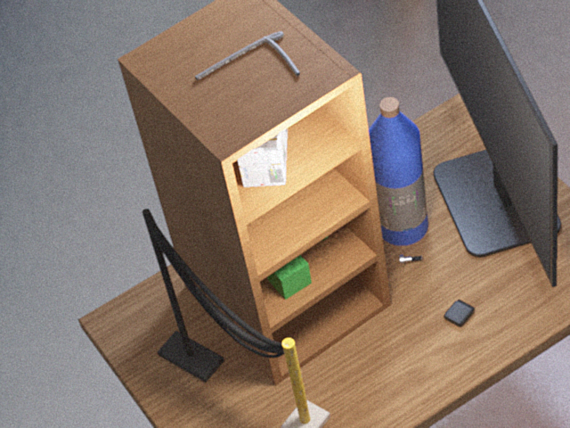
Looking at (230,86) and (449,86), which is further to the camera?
(449,86)

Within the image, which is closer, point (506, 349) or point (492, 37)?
point (492, 37)

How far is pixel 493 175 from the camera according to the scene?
2.785 meters

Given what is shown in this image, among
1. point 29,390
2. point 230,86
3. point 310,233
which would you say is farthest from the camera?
point 29,390

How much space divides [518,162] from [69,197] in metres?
1.584

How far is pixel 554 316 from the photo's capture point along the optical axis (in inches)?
103.74

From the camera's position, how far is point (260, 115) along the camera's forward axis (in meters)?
2.230

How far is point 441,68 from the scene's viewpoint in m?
3.949

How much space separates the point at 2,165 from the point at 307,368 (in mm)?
1535

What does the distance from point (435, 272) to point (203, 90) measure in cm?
64.0

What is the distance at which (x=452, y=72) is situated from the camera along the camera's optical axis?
111.26 inches

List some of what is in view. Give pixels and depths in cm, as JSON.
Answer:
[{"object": "monitor", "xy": [506, 140], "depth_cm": 256.4}]

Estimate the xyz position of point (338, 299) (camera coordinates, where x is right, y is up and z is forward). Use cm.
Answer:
(9.0, -14.2, 269.3)

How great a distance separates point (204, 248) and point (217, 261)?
1.48 inches

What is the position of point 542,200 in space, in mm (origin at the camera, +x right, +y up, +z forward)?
(389, 21, 2436)

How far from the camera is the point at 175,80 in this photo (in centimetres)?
229.3

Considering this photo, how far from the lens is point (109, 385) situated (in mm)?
3489

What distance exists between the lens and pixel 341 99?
7.643ft
